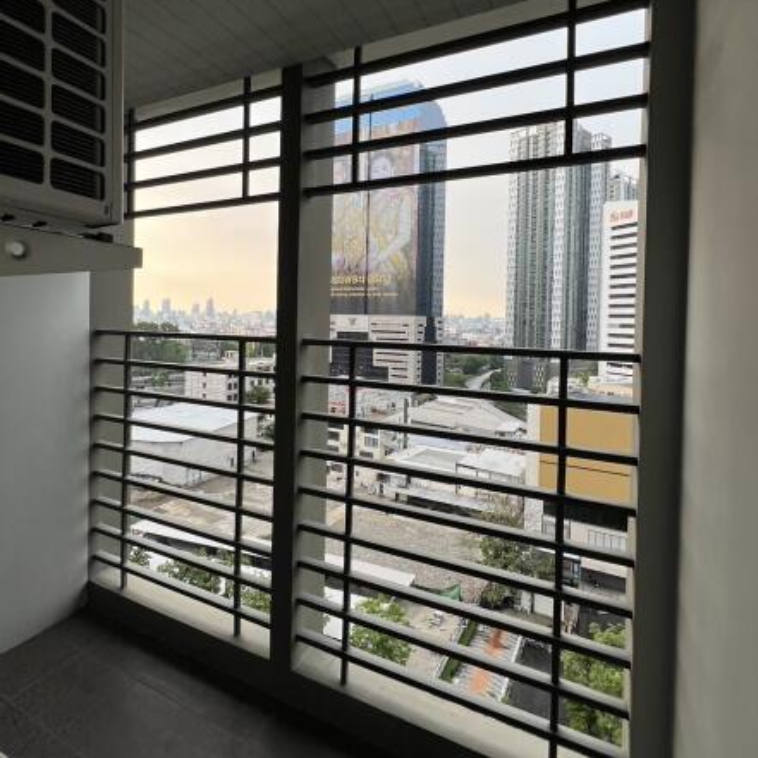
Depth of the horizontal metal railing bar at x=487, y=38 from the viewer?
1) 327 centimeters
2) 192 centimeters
2

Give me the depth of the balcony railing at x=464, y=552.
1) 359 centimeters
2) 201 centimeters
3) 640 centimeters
2

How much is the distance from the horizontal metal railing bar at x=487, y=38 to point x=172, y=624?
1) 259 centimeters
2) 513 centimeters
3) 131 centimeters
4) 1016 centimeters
1

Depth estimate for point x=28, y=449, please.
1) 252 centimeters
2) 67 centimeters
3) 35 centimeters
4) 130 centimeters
1

